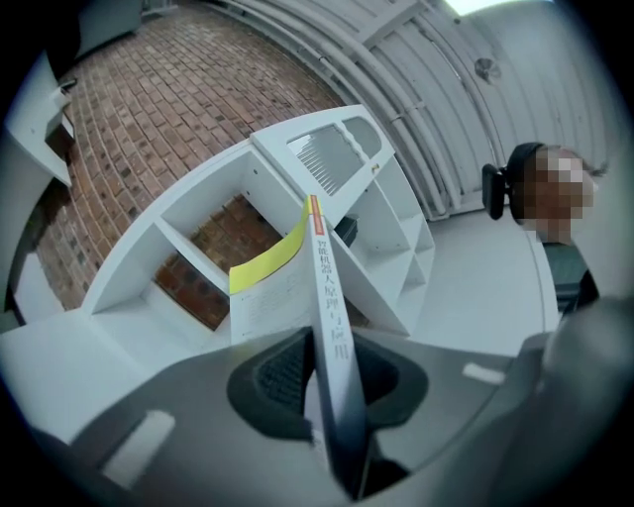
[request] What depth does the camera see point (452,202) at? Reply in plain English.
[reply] Its depth is about 1.139 m.
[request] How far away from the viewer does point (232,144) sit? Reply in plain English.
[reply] Roughly 0.518 m from the viewpoint.
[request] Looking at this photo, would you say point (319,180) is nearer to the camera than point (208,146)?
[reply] yes
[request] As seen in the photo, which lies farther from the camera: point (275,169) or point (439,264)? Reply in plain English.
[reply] Point (439,264) lies farther out.
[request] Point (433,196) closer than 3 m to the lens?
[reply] yes
